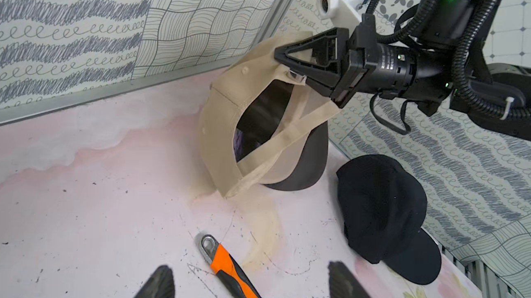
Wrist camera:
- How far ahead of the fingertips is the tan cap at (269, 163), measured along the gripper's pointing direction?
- 9.3 inches.
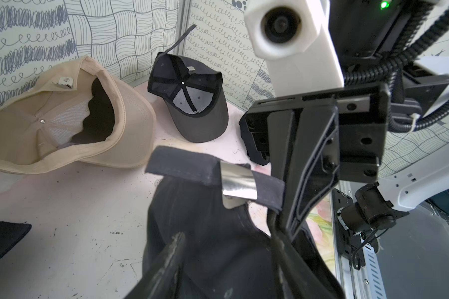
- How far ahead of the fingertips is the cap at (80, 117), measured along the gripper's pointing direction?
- 11.9 inches.
